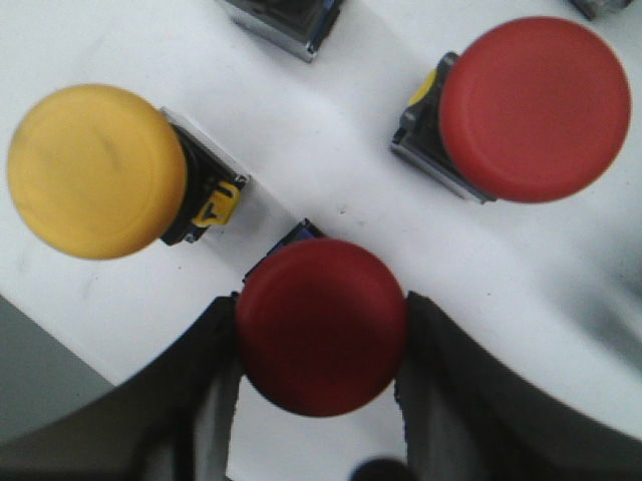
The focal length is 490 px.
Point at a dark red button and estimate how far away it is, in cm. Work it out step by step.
Location: (321, 326)
Edges: (280, 407), (359, 246)
Size in pixels = sqrt((359 - 280)^2 + (407 - 246)^2) = 179 px
True size: about 3.9 cm
Depth = focal length * true size / size in pixels = 490 * 3.9 / 179 = 10.7 cm
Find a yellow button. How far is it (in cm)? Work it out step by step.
Location: (95, 170)
Edges: (97, 84), (97, 259)
Size in pixels = 259 - 84 = 175 px
True size: about 3.8 cm
Depth = focal length * true size / size in pixels = 490 * 3.8 / 175 = 10.6 cm
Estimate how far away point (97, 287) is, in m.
0.181
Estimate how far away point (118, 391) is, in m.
0.077
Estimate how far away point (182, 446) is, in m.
0.072
